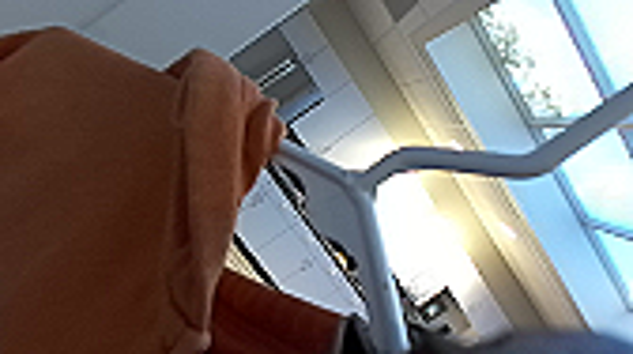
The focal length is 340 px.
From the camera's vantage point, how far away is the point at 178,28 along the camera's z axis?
0.31 m

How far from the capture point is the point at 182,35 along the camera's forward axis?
1.039 ft

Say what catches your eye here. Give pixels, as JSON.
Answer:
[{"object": "hanger", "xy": [378, 235]}, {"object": "orange cloth", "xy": [114, 190]}]
